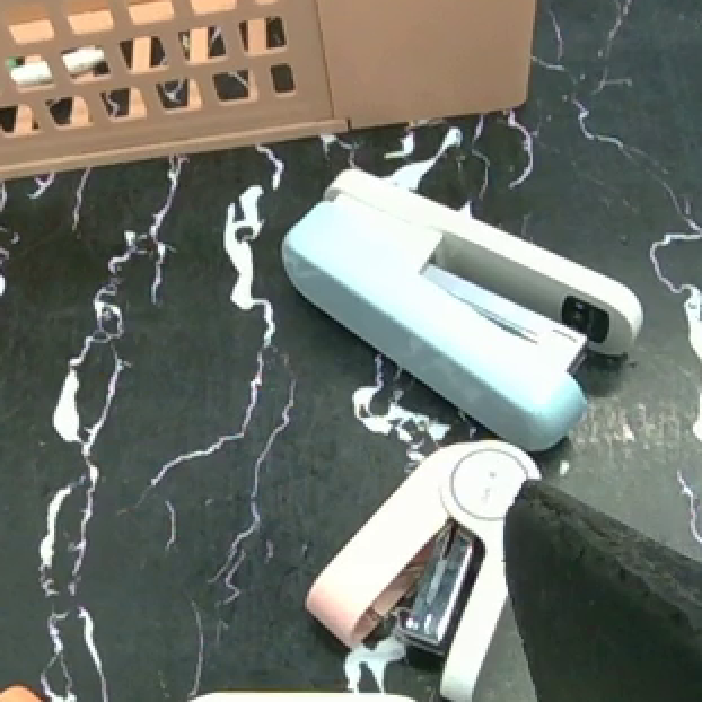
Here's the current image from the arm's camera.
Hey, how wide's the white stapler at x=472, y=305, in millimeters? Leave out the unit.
49

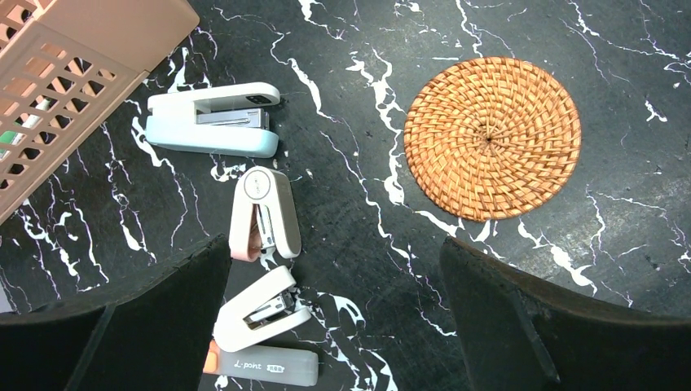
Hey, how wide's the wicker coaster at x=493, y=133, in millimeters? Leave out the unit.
106

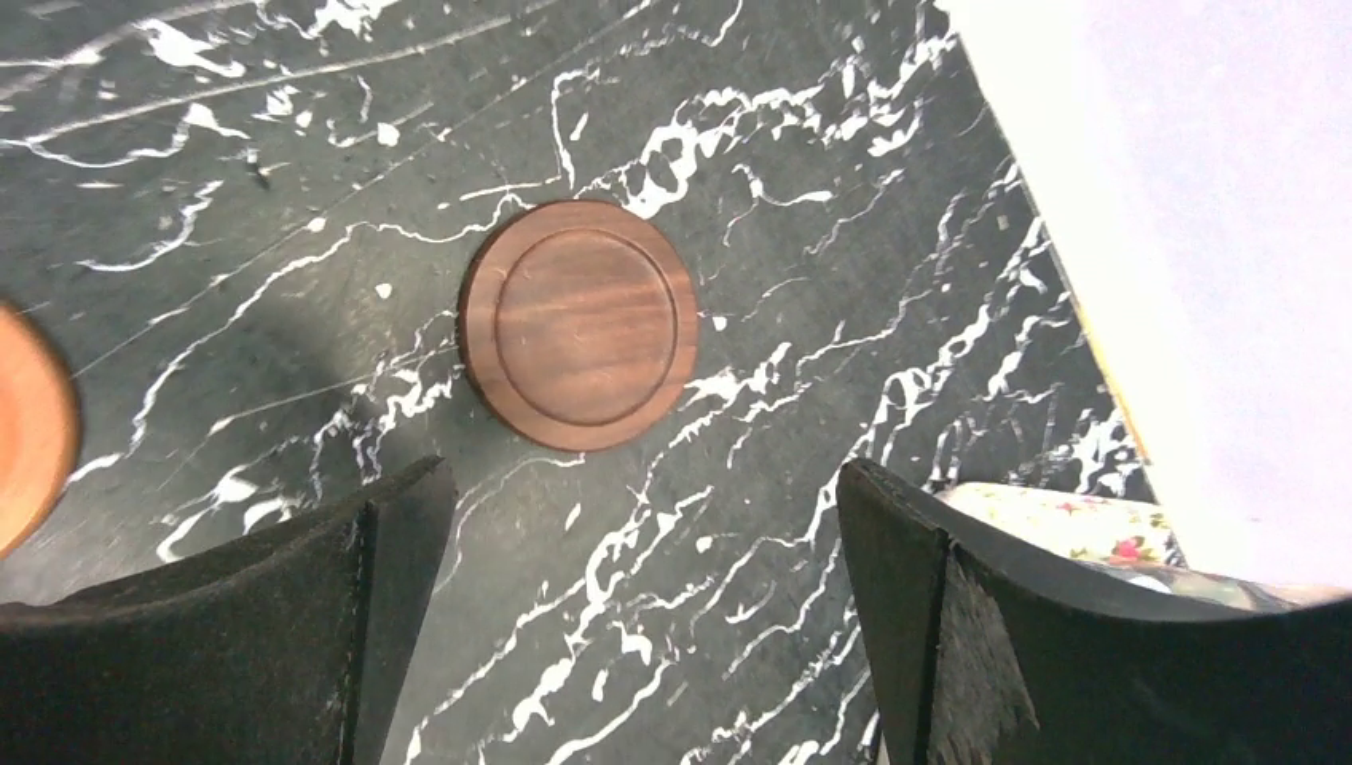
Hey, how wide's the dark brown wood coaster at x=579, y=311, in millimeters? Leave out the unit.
88

